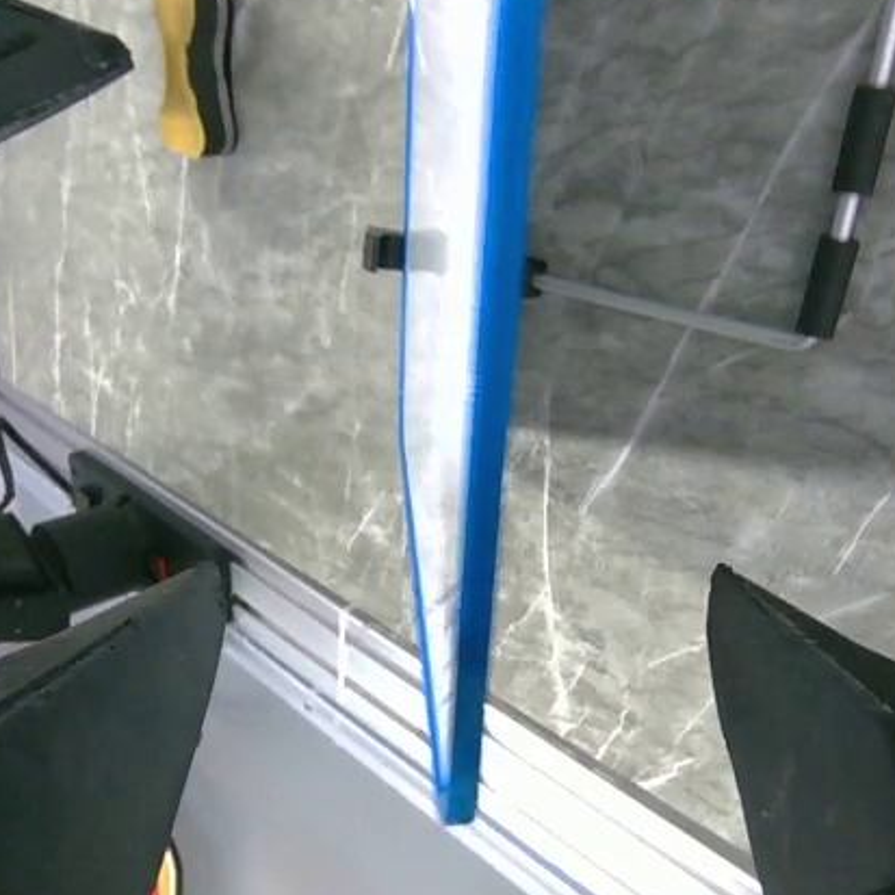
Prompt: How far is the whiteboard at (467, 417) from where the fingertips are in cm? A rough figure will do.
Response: 4 cm

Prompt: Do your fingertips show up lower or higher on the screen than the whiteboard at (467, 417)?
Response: lower

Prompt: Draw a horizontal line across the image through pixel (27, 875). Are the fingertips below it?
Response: no

